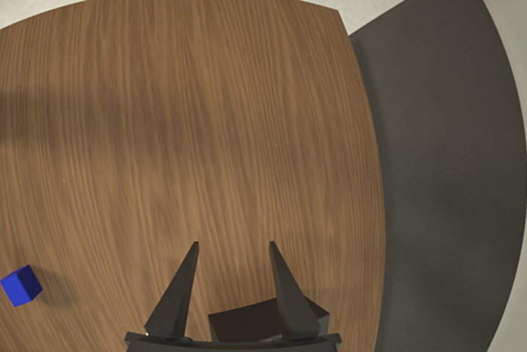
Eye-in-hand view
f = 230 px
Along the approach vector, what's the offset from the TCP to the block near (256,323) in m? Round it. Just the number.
0.01

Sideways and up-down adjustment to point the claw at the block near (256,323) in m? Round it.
right 0.02 / down 0.11

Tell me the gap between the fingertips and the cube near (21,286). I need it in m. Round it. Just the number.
0.20

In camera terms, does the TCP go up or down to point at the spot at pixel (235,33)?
up

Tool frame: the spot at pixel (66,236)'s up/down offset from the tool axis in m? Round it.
down 0.02

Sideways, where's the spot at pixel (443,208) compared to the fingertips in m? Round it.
right 0.36

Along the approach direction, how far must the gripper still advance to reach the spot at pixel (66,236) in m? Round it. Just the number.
0.02

